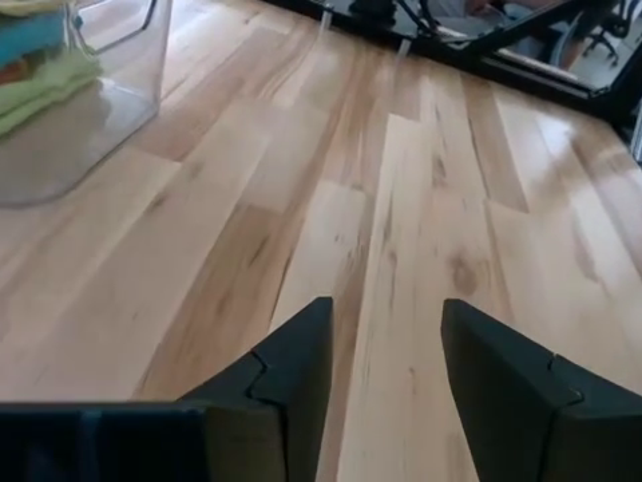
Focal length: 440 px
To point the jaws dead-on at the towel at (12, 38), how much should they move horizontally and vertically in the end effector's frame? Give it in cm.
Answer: Left: 20.9 centimeters and up: 8.3 centimeters.
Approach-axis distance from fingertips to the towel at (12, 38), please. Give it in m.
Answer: 0.176 meters.
